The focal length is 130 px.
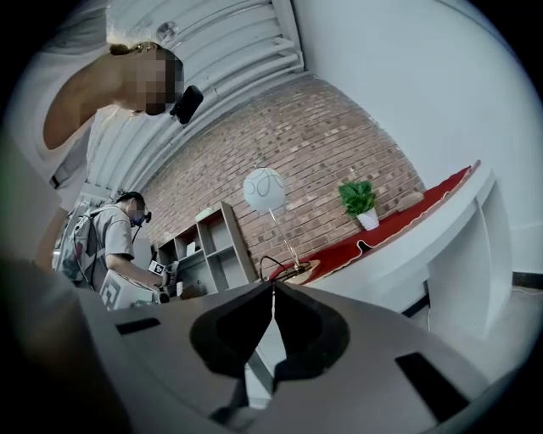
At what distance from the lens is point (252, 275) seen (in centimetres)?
79.9

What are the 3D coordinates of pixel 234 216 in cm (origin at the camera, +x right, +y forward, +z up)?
(-30.5, 96.8, 2.1)

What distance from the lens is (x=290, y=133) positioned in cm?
95.4

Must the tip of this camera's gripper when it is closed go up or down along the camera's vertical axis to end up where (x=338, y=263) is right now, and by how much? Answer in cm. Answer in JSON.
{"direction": "down", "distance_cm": 6.2}

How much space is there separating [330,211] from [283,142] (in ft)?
2.183

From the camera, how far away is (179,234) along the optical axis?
92.6 centimetres

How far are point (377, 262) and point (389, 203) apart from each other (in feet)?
2.388

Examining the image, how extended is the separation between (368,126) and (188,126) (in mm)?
1875

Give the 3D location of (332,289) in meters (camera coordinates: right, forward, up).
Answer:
(0.129, 0.250, -0.156)

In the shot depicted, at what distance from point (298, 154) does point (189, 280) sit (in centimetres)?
144.4

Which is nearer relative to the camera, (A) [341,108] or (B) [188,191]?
(A) [341,108]

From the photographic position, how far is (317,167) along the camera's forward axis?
2.810 feet

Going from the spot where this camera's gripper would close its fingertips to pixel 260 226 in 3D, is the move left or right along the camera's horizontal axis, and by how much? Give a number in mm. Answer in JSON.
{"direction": "left", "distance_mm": 85}

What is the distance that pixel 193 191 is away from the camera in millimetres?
1143

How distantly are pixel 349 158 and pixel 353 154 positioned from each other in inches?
2.17

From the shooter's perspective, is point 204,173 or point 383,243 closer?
point 383,243

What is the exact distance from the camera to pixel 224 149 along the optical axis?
1113 mm

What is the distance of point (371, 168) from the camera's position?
75.1cm

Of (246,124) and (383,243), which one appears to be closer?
(383,243)

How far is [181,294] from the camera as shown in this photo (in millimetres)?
724

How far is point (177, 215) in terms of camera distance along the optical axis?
1.162 metres

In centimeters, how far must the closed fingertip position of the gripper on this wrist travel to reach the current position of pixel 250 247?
82.5

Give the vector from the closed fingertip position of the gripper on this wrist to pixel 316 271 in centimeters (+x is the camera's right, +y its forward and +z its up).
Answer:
(12.4, 21.7, -8.9)

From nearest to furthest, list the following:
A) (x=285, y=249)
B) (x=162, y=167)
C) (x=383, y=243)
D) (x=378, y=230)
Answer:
(x=383, y=243) < (x=378, y=230) < (x=285, y=249) < (x=162, y=167)

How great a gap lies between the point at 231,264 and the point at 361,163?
1214 millimetres

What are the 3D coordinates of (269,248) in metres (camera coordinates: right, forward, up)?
(-0.031, 0.865, -0.203)

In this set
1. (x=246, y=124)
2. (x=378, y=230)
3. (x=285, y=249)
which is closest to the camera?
(x=378, y=230)
